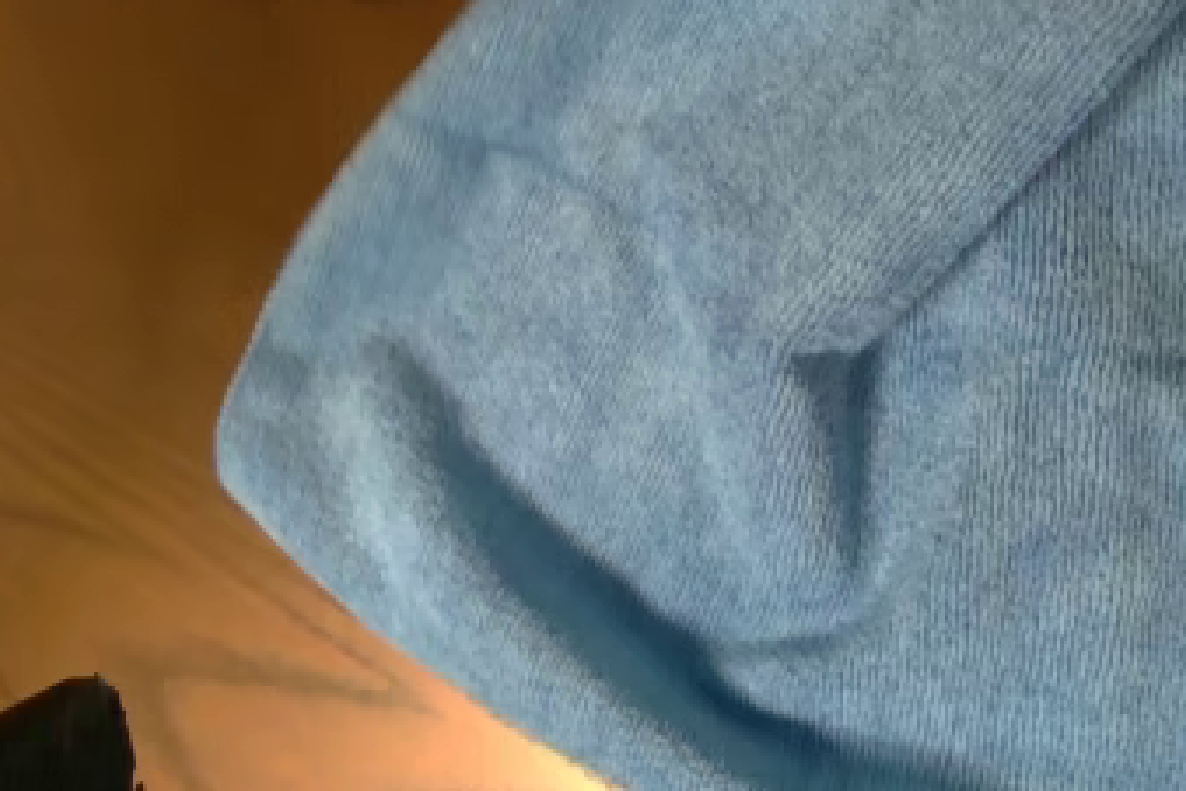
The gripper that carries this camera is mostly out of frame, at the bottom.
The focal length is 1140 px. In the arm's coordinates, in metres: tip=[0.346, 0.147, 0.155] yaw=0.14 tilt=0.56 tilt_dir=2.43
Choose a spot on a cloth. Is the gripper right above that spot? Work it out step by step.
Cloth: at (890, 404)
Spot straight below the gripper: (948, 507)
Offset right in the image ≈ -0.012 m
Offset up in the image ≈ 0.022 m
Image right, in the arm's axes = (cos(yaw), sin(yaw)) = (cos(0.14), sin(0.14)) = (0.990, 0.140)
Image up, in the arm's axes = (-sin(yaw), cos(yaw)) = (-0.140, 0.990)
Move = offset right × image right + offset up × image up = -0.012 × (0.990, 0.140) + 0.022 × (-0.140, 0.990) = (-0.015, 0.020) m
Target = tip + move = (0.346, 0.147) + (-0.015, 0.020) = (0.331, 0.167) m
Distance to move = √((-0.015)² + 0.020²) = 0.025 m
Lined up (within 0.02 m)? 0.025 ≥ 0.02, so no
